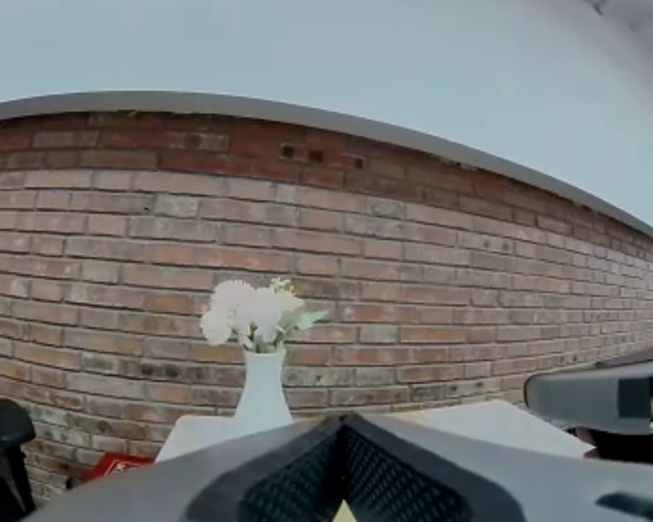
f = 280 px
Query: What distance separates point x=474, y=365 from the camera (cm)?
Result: Point x=474, y=365 sits about 83.9 centimeters away.
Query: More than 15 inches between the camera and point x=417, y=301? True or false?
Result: true
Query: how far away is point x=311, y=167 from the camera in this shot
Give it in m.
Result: The depth is 0.760 meters.
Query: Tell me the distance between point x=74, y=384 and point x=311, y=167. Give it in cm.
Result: Roughly 88.8 centimeters in a straight line.
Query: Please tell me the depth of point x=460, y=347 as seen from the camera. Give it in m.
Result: 0.831 meters.
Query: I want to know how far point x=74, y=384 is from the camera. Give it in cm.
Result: Roughly 59.5 centimeters.
